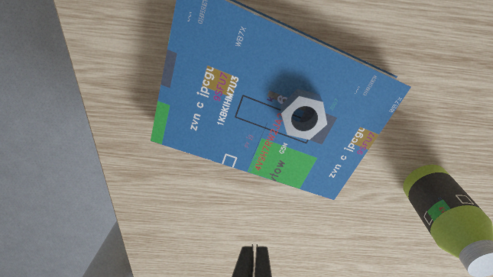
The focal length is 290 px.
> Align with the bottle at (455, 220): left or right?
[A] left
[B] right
[B] right
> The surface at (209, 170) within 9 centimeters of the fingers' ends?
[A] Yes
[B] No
[B] No
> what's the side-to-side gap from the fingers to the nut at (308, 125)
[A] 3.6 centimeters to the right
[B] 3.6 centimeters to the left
[A] 3.6 centimeters to the right
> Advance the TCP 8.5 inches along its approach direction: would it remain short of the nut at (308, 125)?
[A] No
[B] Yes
[A] No
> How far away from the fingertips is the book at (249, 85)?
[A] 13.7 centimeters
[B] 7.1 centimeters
[A] 13.7 centimeters
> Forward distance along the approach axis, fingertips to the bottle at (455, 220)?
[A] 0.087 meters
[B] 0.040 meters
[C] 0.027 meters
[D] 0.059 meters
[A] 0.087 meters
